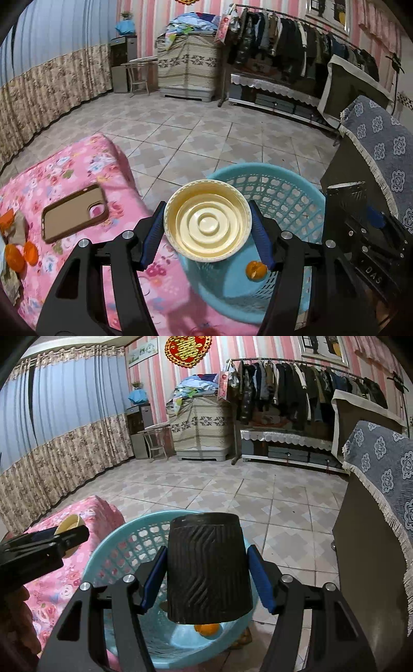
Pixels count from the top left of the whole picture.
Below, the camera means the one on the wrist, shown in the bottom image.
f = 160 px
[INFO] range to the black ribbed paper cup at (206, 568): 9.0 cm
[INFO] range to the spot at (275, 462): 178.2 cm
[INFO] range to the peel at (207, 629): 25.5 cm
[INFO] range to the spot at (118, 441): 242.6 cm
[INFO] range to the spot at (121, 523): 59.0 cm
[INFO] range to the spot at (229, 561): 9.4 cm
